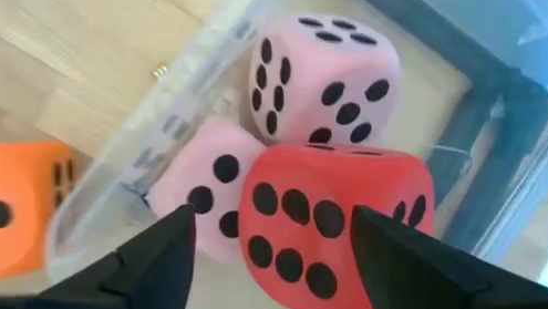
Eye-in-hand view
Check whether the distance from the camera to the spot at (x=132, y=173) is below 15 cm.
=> no
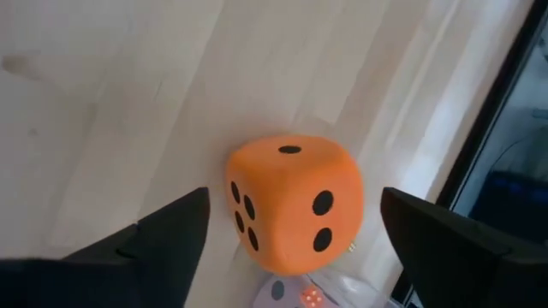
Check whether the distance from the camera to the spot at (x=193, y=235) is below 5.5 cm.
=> no
